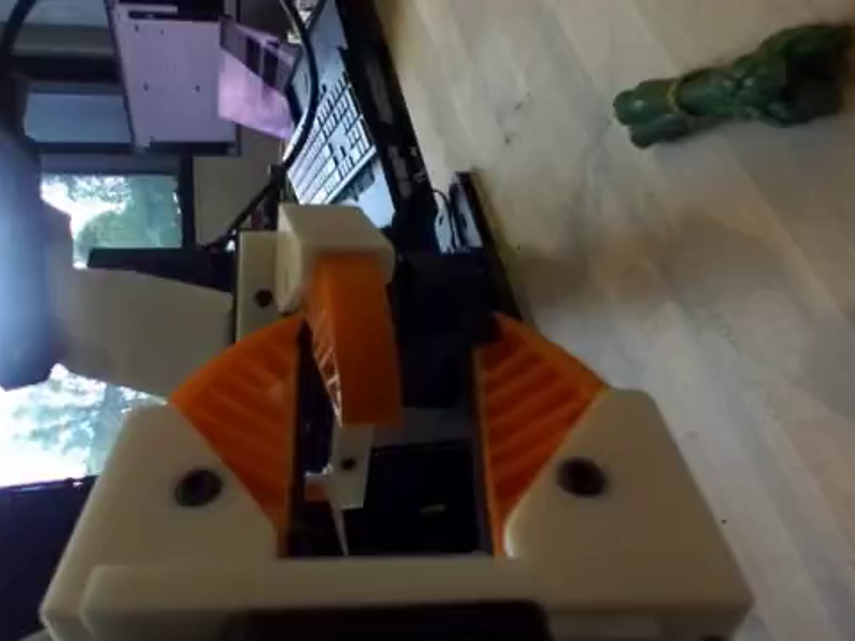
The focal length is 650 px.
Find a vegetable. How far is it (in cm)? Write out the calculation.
Location: (729, 89)
Edges: (625, 128), (848, 59)
Size in pixels = √((848 - 625)² + (128 - 59)²) = 233 px
Actual size ≈ 9.1 cm
Depth = focal length · actual size / size in pixels = 650 · 9.1 / 233 = 25.4 cm
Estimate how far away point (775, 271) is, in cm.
25.5
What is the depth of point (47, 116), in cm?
268.7
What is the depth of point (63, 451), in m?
2.633
